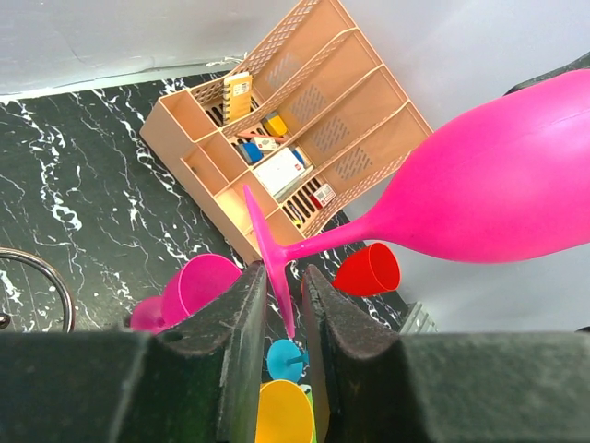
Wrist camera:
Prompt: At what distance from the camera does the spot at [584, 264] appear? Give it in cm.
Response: 68.6cm

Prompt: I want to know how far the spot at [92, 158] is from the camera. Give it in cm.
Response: 52.7cm

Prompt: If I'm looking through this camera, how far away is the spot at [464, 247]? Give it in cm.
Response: 16.4cm

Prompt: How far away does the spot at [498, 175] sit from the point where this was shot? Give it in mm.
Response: 147mm

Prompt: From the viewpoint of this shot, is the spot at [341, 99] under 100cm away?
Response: Yep

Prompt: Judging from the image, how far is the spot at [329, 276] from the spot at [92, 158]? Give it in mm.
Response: 480mm

